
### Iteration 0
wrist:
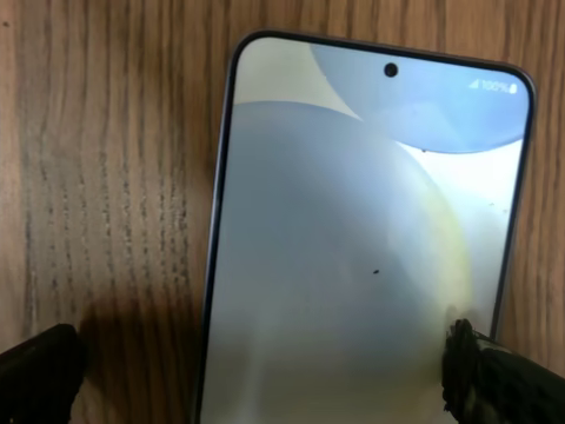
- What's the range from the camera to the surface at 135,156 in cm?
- 9.9 cm.
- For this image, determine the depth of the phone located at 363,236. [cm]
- 10.4 cm.
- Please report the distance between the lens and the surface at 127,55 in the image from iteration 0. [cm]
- 9.7 cm.

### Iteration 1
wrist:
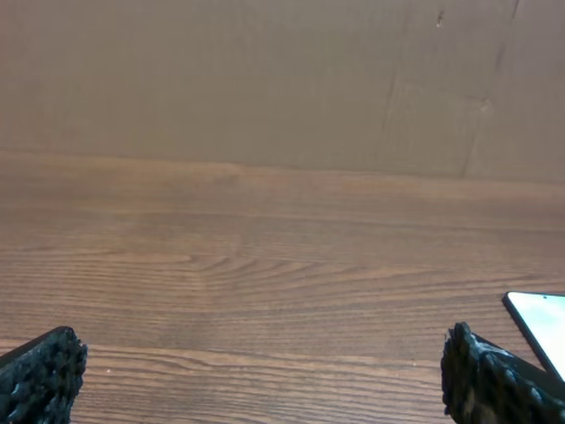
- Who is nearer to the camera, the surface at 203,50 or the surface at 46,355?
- The surface at 46,355.
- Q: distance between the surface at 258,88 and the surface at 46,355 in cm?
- 54.3 cm.
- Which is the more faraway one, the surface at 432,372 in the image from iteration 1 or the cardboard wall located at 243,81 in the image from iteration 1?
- The cardboard wall located at 243,81 in the image from iteration 1.
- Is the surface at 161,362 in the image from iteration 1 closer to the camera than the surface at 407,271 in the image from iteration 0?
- No.
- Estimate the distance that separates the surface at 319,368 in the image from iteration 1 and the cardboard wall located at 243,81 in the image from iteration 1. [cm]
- 42.8 cm.
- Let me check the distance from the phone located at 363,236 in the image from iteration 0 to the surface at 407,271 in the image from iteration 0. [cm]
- 1.6 cm.
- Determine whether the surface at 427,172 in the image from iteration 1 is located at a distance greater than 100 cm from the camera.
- No.
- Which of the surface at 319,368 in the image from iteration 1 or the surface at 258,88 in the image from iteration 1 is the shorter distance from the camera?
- The surface at 319,368 in the image from iteration 1.
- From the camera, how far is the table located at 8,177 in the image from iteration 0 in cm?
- 9.6 cm.
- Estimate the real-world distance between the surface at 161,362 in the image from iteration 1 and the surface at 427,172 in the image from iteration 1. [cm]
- 51.9 cm.
